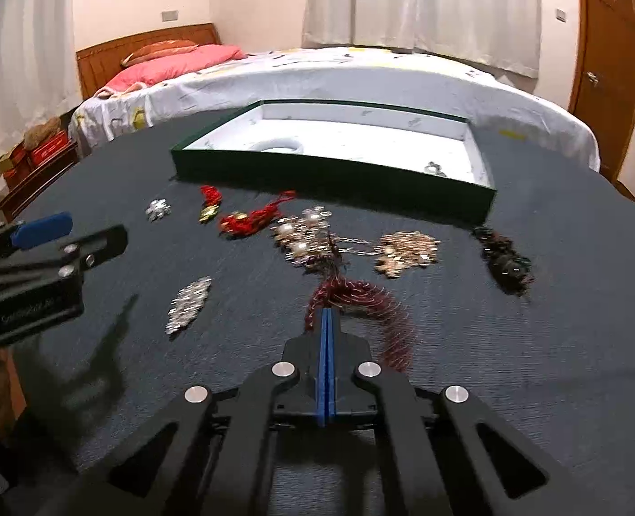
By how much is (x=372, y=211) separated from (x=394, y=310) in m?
0.094

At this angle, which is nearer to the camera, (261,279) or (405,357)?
(405,357)

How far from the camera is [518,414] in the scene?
0.305ft

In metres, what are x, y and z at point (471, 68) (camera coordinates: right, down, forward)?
(0.893, -1.096, 1.138)

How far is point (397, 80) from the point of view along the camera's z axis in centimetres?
48.6

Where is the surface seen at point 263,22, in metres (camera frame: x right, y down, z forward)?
(-0.438, -1.807, 1.524)

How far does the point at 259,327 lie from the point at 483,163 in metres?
0.240

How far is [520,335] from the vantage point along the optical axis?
0.408ft

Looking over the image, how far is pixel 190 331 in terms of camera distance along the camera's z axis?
0.469ft

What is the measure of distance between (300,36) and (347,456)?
7.414 ft

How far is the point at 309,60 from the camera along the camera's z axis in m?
0.789

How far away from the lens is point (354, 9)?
125.1 centimetres

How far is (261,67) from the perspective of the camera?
647mm

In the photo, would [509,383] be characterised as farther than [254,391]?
Yes

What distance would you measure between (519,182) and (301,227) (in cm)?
26.9

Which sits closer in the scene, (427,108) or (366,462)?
(366,462)

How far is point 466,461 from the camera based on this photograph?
0.044 m

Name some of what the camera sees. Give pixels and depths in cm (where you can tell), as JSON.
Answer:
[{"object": "round dark table", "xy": [551, 360], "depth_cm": 10.8}, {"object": "long silver brooch", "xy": [188, 304], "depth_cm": 14.9}, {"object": "rose-gold brooch", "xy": [405, 249], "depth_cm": 17.5}, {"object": "dark red beaded necklace", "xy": [372, 300]}]
